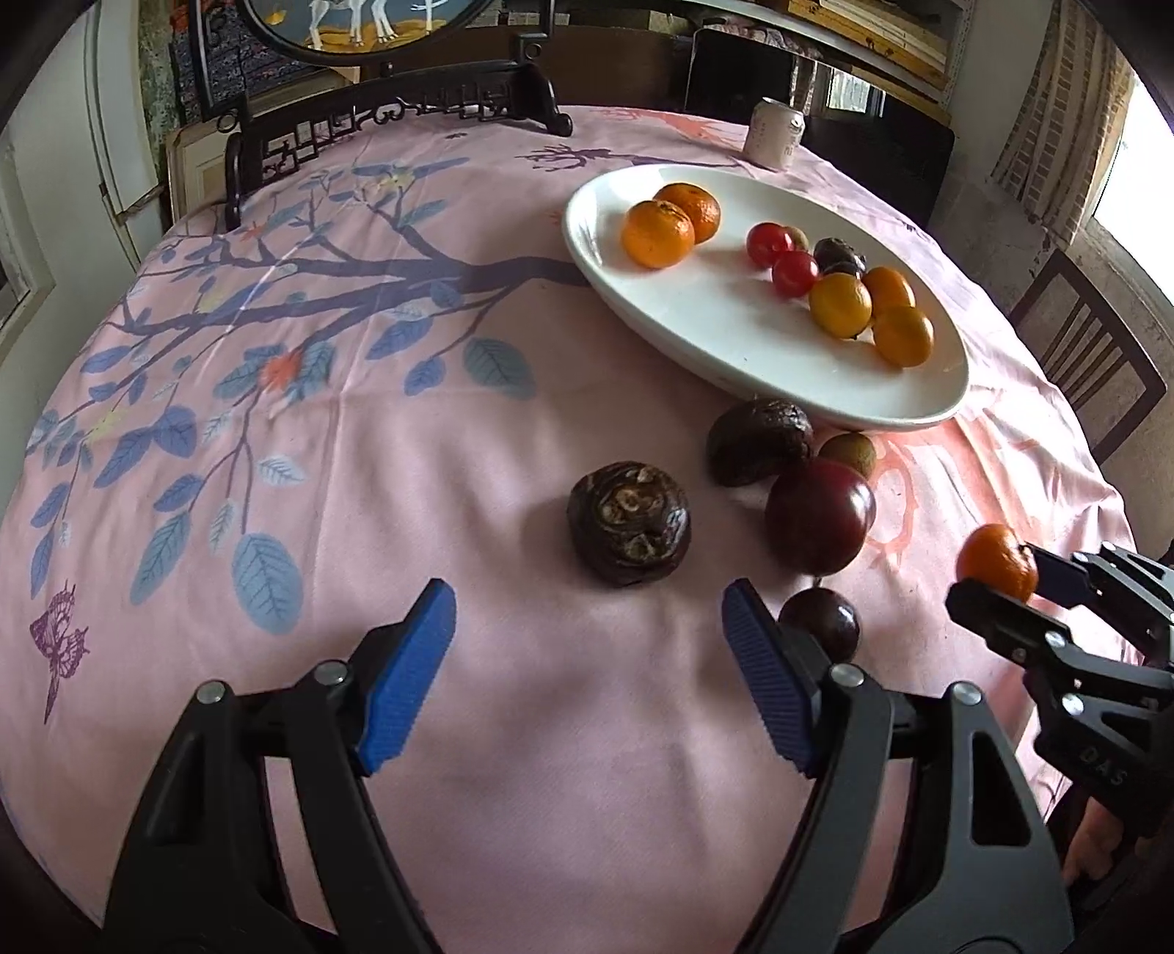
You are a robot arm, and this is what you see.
Suppose you trimmed away the left half of the picture. Would most of the red plum remain? Answer: Yes.
If something is placed just right of the red plum in the picture, is it on the side of the red plum that faces the dark wrinkled fruit at x=628, y=523? Answer: No.
